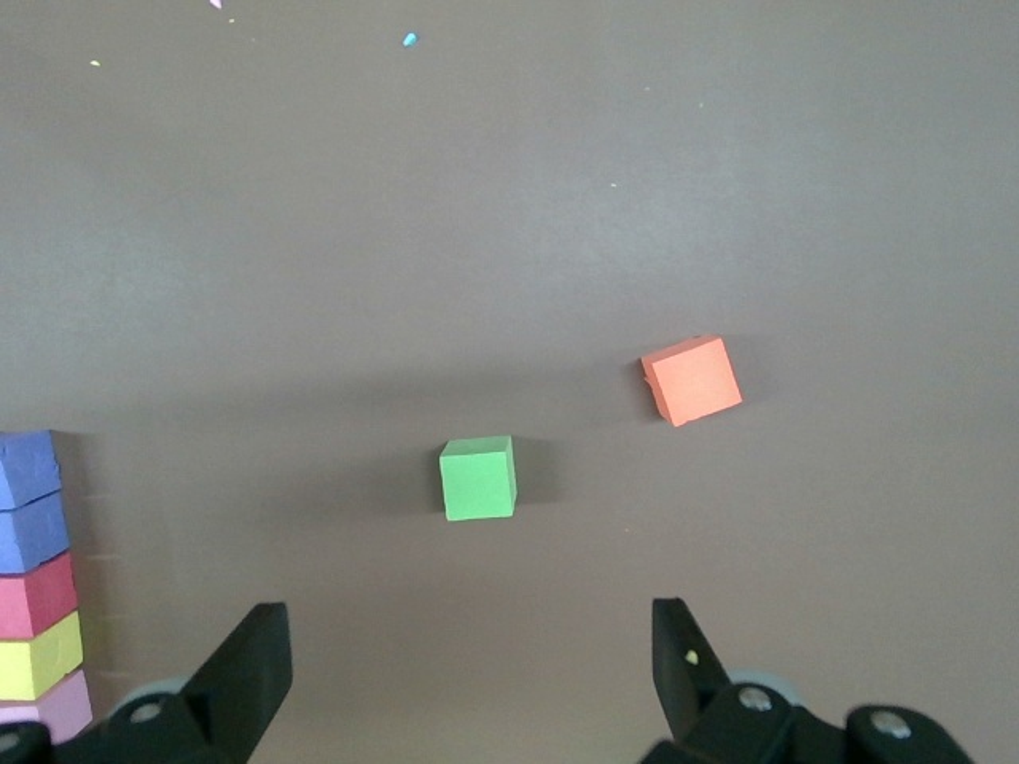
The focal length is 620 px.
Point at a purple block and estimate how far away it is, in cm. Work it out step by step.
Location: (29, 473)
Edges: (30, 432), (30, 502)
Apparent size = 502 − 432 = 70 px
Real size ≈ 6.7 cm
Depth = focal length × real size ÷ apparent size = 620 × 6.7 ÷ 70 = 59.3 cm
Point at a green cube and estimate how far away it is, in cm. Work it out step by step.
Location: (475, 465)
Edges: (442, 481), (514, 475)
Apparent size = √((514 − 442)² + (481 − 475)²) = 72 px
Real size ≈ 6.3 cm
Depth = focal length × real size ÷ apparent size = 620 × 6.3 ÷ 72 = 54.2 cm
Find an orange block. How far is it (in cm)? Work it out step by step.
Location: (691, 378)
Edges: (678, 344), (704, 416)
Apparent size = √((704 − 678)² + (416 − 344)²) = 77 px
Real size ≈ 6.5 cm
Depth = focal length × real size ÷ apparent size = 620 × 6.5 ÷ 77 = 52.3 cm
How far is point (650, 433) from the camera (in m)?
0.586
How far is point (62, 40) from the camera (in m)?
0.556
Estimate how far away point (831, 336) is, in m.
0.564
